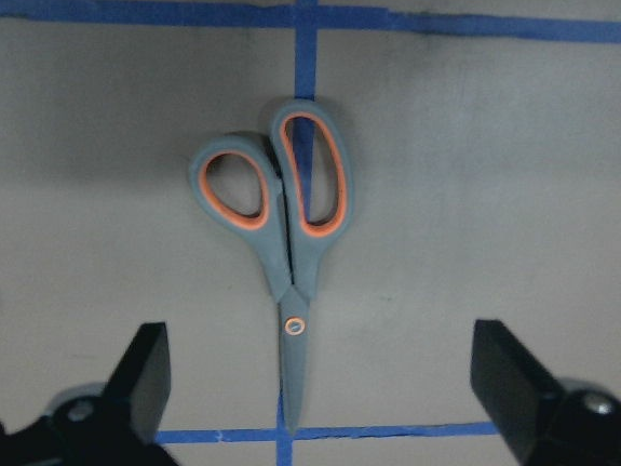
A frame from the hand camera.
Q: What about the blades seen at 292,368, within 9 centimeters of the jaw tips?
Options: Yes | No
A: No
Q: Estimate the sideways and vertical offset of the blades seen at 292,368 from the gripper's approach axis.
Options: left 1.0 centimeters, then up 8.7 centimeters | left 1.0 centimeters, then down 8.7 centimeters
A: left 1.0 centimeters, then down 8.7 centimeters
